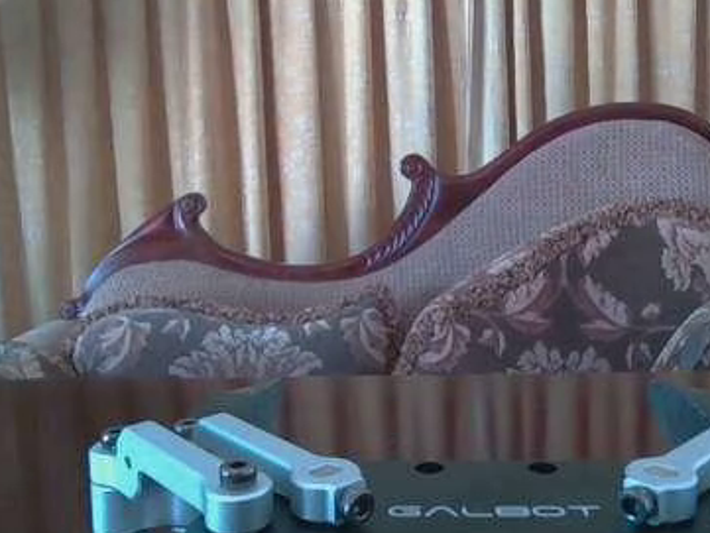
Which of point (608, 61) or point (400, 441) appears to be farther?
point (608, 61)

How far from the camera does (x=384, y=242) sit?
1.90m

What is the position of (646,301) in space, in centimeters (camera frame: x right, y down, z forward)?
(58.8, 7.2, 151.3)

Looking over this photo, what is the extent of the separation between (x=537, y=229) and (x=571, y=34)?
861 mm

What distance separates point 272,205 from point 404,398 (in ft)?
6.18

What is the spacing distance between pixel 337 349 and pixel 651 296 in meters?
0.66

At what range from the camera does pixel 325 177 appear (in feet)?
7.92

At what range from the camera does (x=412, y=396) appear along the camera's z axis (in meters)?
0.63

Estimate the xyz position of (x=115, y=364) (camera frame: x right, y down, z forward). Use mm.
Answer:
(-495, 202, 1672)

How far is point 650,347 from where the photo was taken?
4.929 ft

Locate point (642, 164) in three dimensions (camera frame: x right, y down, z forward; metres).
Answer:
(0.664, -0.236, 1.715)

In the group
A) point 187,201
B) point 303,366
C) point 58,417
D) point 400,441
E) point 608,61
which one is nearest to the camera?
point 400,441

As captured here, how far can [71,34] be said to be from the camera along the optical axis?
8.089 ft

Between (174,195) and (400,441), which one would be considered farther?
(174,195)

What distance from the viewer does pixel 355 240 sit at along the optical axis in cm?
245.0

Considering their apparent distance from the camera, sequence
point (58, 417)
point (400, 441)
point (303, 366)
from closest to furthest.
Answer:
1. point (400, 441)
2. point (58, 417)
3. point (303, 366)

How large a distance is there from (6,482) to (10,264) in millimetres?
2245

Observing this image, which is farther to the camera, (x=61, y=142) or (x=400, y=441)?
(x=61, y=142)

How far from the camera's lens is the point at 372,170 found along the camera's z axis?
2401 mm

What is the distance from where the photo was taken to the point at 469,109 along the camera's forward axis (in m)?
2.31

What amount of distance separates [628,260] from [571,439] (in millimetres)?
1078

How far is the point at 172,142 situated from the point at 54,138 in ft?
1.26

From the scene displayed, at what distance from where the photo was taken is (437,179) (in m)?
1.87
